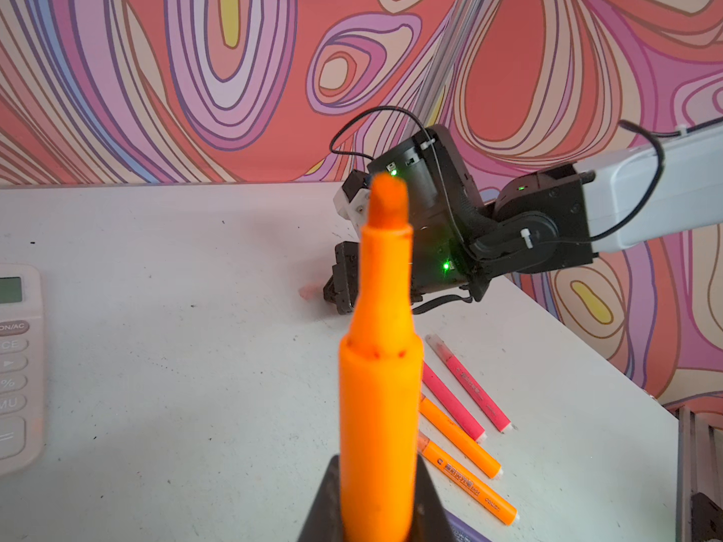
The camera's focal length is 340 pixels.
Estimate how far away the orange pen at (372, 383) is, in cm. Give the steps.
Real size ≈ 1.4 cm
Edges: (339, 383), (420, 383)
Size in the image = 420 − 339 = 81 px
Depth = focal length × real size / size in the image = 340 × 1.4 / 81 = 5.9 cm
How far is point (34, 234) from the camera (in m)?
0.338
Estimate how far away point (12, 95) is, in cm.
35.8
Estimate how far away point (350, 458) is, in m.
0.063
